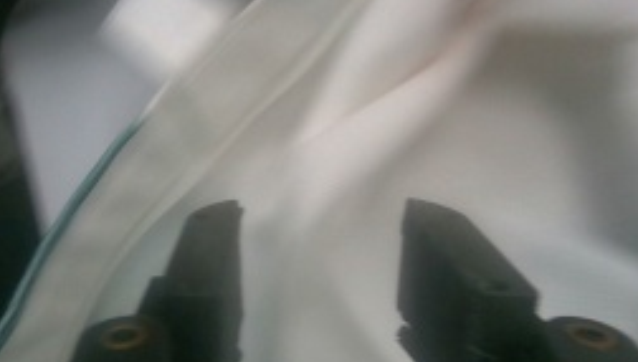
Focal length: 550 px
What's the z-distance of the spot at pixel (244, 168) from the camera? (Unit: m)
0.204 metres
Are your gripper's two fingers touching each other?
No, there's a gap between them.
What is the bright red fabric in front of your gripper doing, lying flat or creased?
The fabric is whitish rather than bright red, and it's creased.
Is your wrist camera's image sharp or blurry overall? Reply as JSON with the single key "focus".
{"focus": "blurry"}
